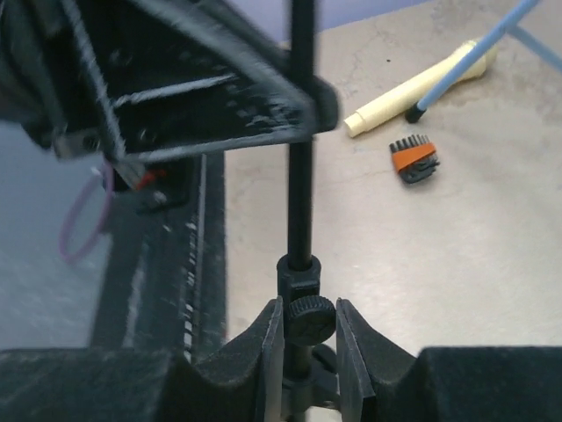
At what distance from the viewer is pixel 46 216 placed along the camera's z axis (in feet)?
1.848

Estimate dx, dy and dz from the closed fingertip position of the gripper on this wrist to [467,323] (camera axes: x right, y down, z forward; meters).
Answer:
(0.152, 0.061, 0.173)

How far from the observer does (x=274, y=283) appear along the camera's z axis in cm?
40.1

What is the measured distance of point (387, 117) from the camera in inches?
19.41

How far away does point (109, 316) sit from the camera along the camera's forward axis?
423mm

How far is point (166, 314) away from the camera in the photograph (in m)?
0.409

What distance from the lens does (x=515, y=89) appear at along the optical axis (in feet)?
1.578

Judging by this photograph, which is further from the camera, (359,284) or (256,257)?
(256,257)

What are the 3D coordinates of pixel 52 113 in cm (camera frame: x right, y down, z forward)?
(-8.7, -3.7, 15.4)

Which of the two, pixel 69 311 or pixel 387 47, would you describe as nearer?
pixel 69 311

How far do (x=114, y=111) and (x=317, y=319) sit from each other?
0.360 ft

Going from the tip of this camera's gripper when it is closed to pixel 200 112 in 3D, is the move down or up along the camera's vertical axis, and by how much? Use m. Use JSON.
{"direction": "up", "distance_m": 0.074}

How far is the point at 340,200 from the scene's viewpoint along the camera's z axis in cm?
44.6

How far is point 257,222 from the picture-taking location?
459 mm

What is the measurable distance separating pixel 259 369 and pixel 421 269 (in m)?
0.320

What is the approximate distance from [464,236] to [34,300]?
1.603ft

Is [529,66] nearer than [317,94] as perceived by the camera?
No

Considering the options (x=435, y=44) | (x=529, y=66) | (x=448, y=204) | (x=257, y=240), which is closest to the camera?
(x=448, y=204)

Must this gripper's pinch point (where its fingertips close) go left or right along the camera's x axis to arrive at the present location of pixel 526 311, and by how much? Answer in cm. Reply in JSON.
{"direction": "right", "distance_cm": 20.2}

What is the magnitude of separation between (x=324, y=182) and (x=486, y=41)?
0.756 feet

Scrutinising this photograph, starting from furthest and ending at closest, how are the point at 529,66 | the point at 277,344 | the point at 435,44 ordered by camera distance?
the point at 435,44
the point at 529,66
the point at 277,344

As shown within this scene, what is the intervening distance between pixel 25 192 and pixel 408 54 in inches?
24.84

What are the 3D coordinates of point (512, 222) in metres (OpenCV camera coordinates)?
(0.235, 0.012, 0.364)

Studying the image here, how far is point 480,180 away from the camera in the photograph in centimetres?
40.6

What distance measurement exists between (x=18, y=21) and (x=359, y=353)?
162mm

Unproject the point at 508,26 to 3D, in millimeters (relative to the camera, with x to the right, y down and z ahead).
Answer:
(222, -180, 351)

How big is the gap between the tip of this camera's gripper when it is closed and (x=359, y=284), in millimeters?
238
